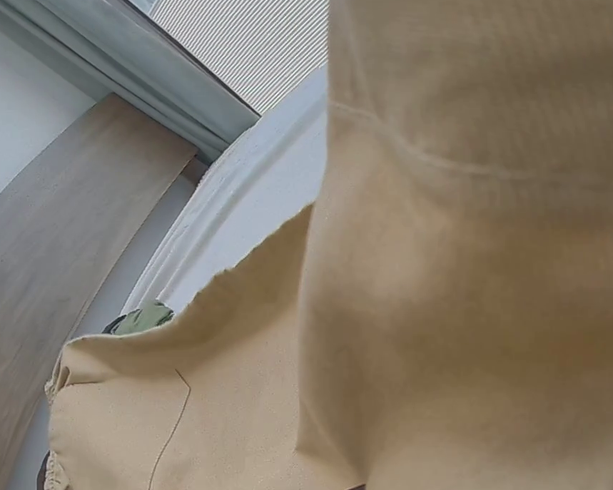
What's the distance from my viewpoint to the point at column 110, row 149? Answer: 1.177m
which is deeper the point at column 225, row 210 or the point at column 218, row 87 Answer: the point at column 218, row 87
In this picture, how far from the camera is the point at column 211, row 99? Answer: 1.223m
Tell me how far into the scene the point at column 248, row 222 sits, measured from the camera. Answer: 0.448m
Find the depth of the point at column 282, row 161. Answer: 0.513m
What's the camera's distance to the point at column 250, row 186? Answer: 0.564m
Give the 3D distance separating the point at column 248, row 222 and the point at column 110, row 149. Answer: 0.978m
